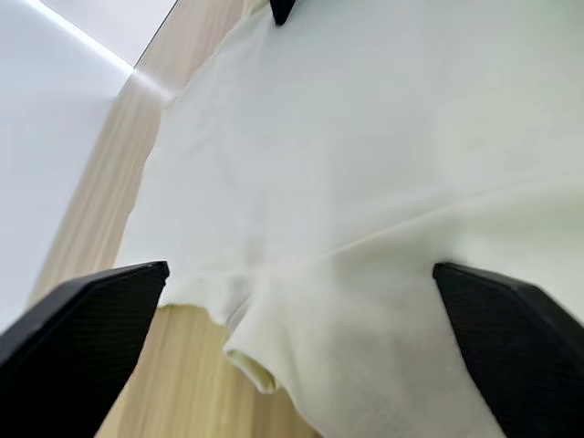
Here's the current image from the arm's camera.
At what distance from the camera does the surface at x=372, y=421 appear in meters? Format: JSON

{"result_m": 0.085}

Need depth of the surface at x=481, y=57 from the camera. Answer in meters. Format: JSON

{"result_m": 0.116}

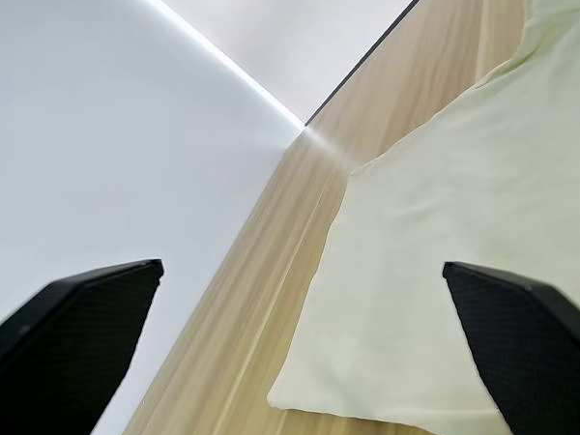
At what distance from the camera does the surface at x=117, y=241 appear in meters? Format: JSON

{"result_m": 0.629}

Need depth of the surface at x=280, y=209 from the camera. Answer in meters. Format: JSON

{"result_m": 0.583}

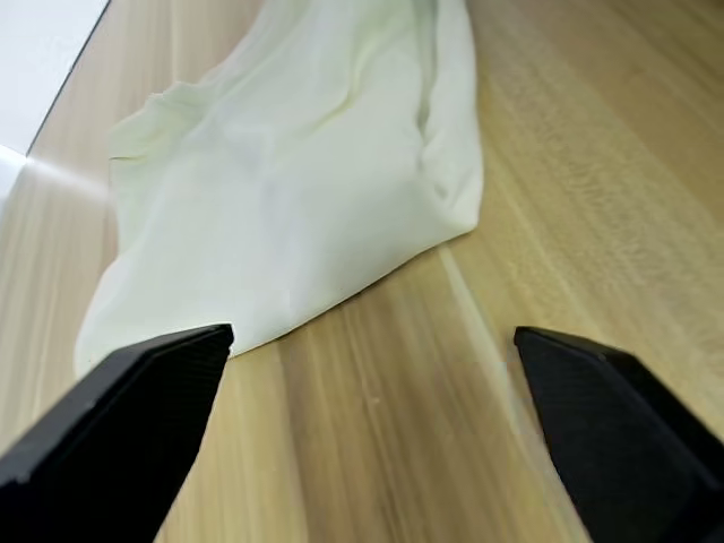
At what distance from the camera does the surface at x=661, y=179 appear in meters? Format: JSON

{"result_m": 0.096}

Need depth of the surface at x=477, y=191 from the camera. Answer in meters. Format: JSON

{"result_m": 0.123}

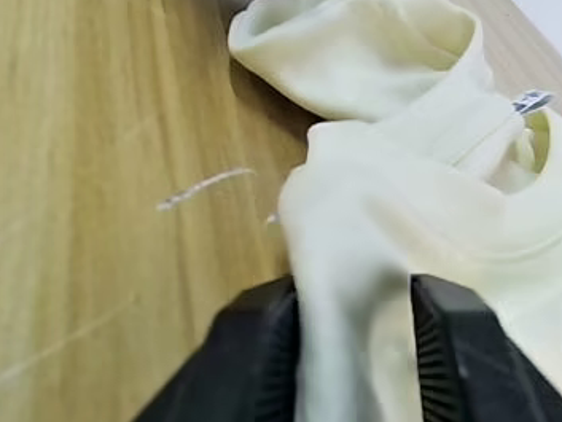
At what distance from the camera does the surface at x=472, y=45 appear in meters? Format: JSON

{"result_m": 0.185}

Need depth of the surface at x=32, y=50 from the camera. Answer in meters. Format: JSON

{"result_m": 0.139}

